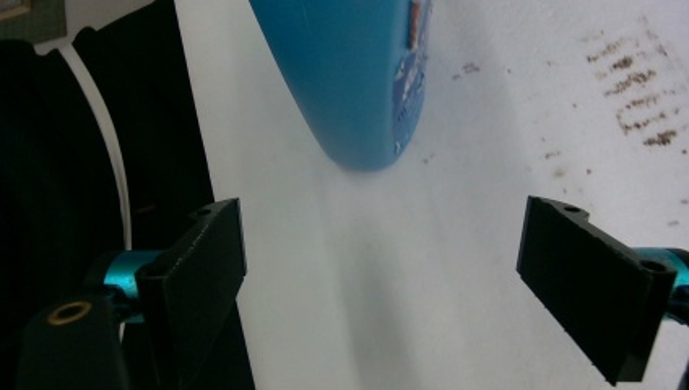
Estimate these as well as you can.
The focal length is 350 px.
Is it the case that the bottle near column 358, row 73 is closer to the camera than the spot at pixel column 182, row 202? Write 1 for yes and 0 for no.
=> 1
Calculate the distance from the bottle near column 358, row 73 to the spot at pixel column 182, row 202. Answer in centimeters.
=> approximately 25.6 centimeters
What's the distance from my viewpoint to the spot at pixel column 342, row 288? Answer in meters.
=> approximately 0.184 meters
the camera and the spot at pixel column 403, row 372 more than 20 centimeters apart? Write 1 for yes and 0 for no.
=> 0
